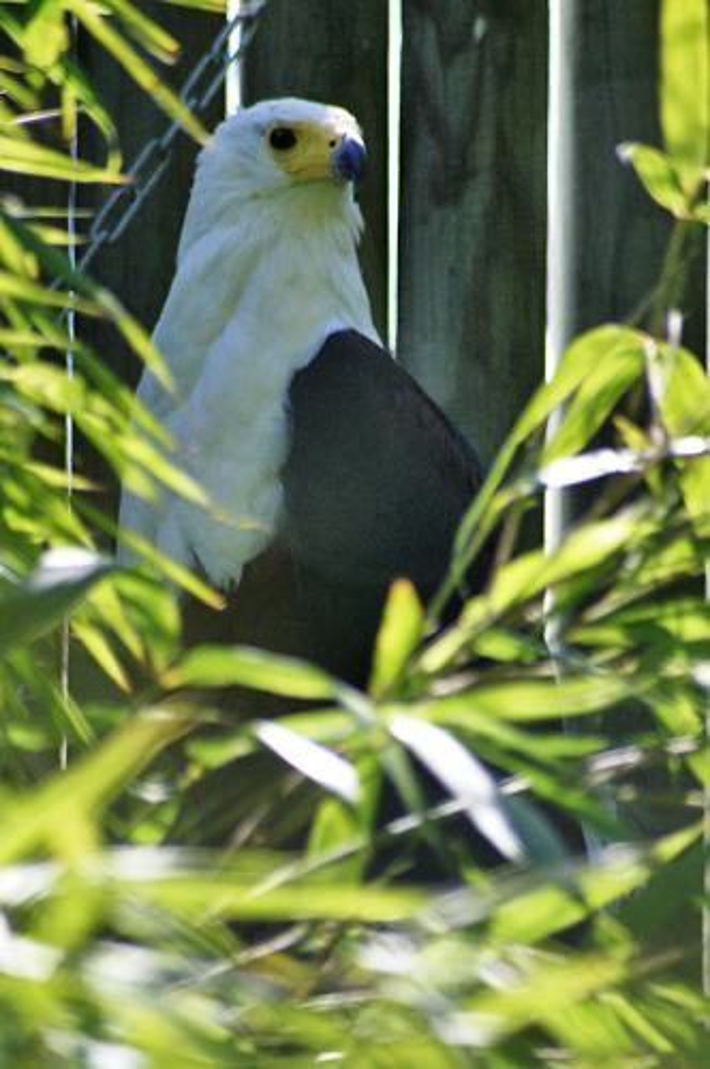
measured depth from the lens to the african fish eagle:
1.53 m
